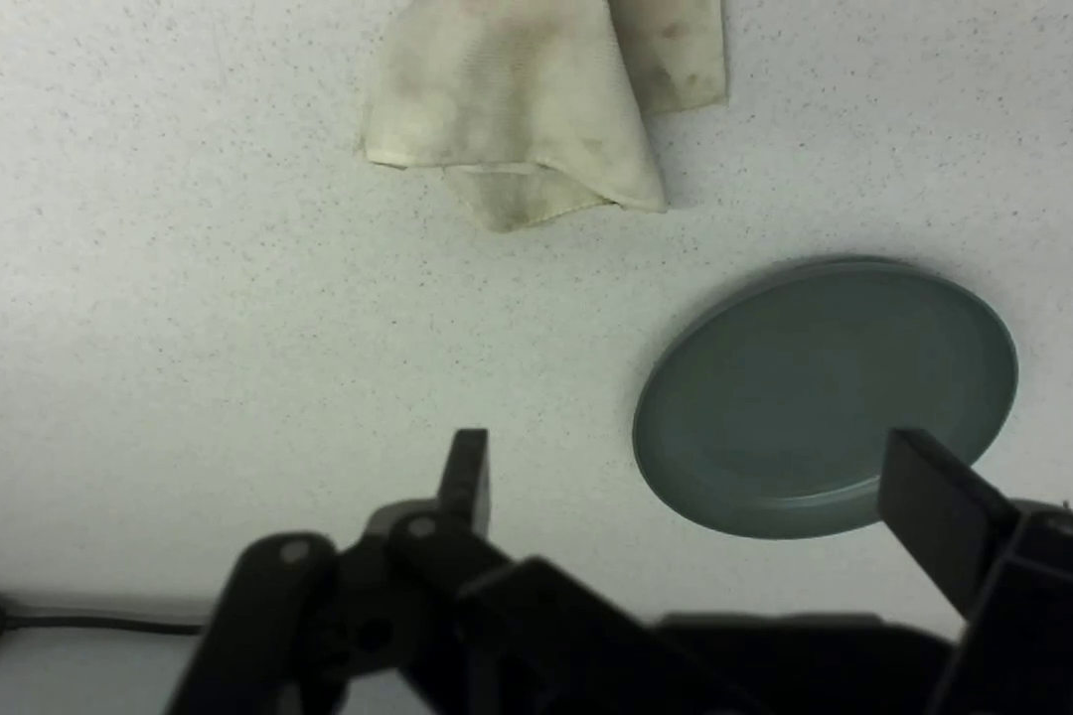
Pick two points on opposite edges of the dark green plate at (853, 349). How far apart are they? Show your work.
Actual size: about 25.8 cm
Edges: (660, 497), (980, 300)
Size in pixels = sqrt((980 - 660)^2 + (497 - 300)^2) = 376 px
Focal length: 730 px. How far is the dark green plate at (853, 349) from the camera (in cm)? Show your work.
Depth = focal length * actual size / size in pixels = 730 * 25.8 / 376 = 50.1 cm
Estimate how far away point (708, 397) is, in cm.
52.8
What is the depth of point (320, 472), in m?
0.585
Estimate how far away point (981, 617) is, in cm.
8.8
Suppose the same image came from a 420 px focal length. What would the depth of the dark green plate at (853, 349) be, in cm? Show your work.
Depth = focal length * actual size / size in pixels = 420 * 25.8 / 376 = 28.8 cm
